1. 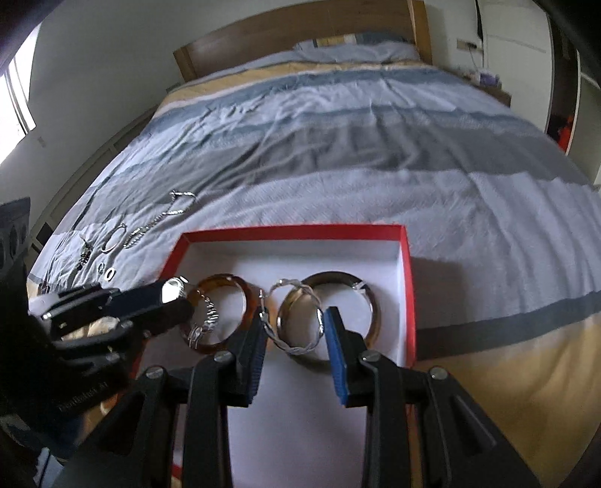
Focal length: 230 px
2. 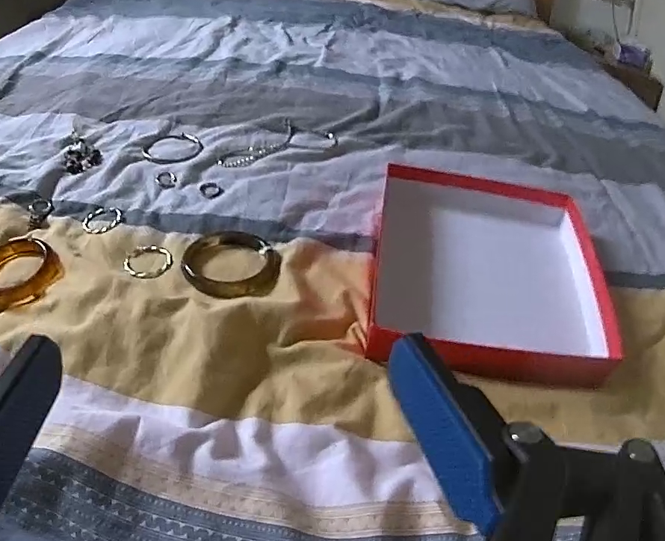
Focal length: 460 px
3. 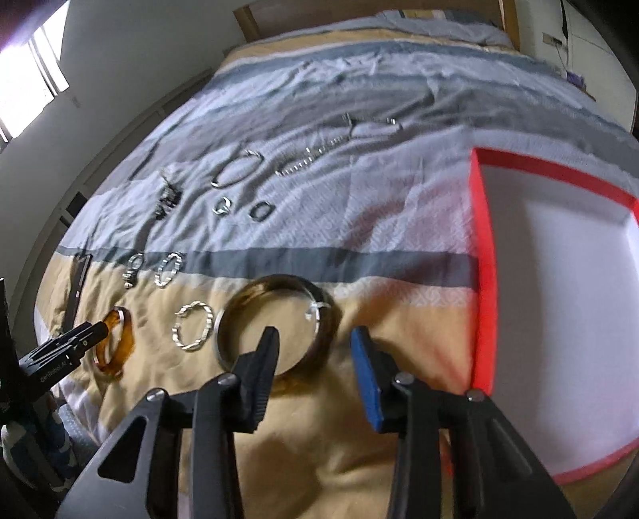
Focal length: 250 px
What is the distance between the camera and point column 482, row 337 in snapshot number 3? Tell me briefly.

Point column 482, row 337 in snapshot number 3 sits about 0.098 m away.

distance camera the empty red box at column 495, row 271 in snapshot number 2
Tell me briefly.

It's about 0.406 m away.

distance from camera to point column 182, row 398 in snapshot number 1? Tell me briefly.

Estimated at 0.063 m.

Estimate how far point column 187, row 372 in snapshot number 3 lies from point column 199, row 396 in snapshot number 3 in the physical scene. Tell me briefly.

Just about 0.095 m.

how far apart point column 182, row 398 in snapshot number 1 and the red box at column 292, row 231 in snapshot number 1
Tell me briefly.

Estimated: 0.144 m.

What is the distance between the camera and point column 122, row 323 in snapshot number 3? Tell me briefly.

Around 0.179 m.

